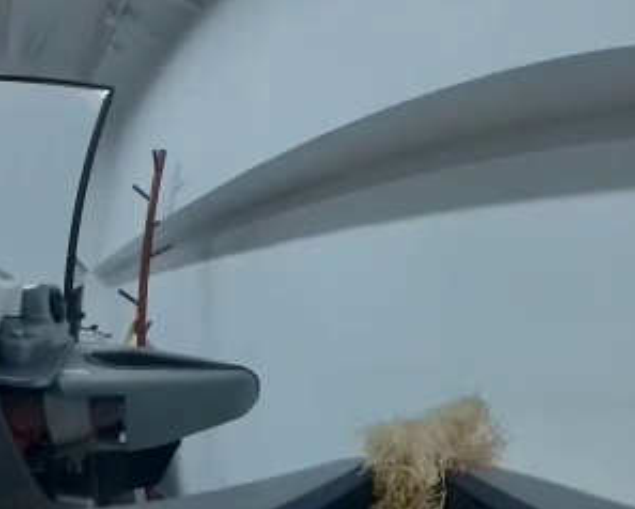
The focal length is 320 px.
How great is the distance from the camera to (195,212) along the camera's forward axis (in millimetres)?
1179

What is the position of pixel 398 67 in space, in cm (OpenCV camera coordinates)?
(12.8, -33.8, 53.7)

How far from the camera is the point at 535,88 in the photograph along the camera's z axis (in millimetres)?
405

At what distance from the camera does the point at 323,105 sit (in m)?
0.665

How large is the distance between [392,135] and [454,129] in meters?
0.121

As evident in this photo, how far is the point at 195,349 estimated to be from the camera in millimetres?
1260

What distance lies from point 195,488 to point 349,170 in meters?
1.383

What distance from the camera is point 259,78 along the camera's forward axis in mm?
922

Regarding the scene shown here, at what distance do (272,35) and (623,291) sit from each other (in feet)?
3.670

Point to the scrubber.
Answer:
(417,497)

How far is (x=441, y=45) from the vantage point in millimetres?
479

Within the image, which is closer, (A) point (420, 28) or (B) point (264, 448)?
(A) point (420, 28)

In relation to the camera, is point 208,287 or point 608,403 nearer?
point 608,403

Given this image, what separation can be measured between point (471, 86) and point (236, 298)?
2.931 feet

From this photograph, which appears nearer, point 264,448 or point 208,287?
point 264,448

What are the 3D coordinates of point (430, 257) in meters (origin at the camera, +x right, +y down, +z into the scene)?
(0.211, 0.003, 0.583)

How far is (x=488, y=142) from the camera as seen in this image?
0.538m

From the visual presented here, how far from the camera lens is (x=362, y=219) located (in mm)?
728
